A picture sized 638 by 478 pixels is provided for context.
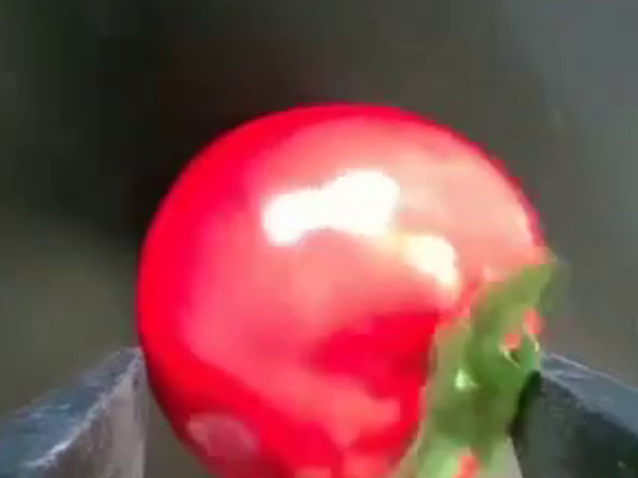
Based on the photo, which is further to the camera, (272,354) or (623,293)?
(623,293)

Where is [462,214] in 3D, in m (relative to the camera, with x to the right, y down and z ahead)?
(0.019, -0.003, 0.100)

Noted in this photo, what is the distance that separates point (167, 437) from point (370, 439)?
7.8 centimetres

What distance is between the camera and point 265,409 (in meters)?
0.096

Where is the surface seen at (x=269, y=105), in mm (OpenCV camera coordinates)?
(-10, -26, 142)

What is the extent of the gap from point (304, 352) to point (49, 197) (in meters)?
0.068

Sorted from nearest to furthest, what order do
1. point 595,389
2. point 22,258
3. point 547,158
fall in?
point 595,389, point 22,258, point 547,158

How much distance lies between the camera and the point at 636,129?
0.170 m

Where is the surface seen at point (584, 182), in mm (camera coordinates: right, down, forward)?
(61, -13, 170)

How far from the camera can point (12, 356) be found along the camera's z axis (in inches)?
5.59

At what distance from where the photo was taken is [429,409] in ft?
0.313

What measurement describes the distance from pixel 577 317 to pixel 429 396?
0.332 ft

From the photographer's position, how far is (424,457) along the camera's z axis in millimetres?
98

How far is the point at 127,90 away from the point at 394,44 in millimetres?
54

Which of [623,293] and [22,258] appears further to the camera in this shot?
[623,293]

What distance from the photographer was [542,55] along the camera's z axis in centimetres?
15.7

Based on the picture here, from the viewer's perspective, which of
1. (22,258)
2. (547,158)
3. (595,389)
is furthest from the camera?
(547,158)

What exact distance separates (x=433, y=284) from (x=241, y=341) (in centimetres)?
2.7

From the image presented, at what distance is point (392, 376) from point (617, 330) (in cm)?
11.5

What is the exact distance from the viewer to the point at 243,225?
98 millimetres

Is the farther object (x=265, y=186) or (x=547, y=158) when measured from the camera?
(x=547, y=158)

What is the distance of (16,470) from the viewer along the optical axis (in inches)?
2.54

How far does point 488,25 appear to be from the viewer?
0.495 feet
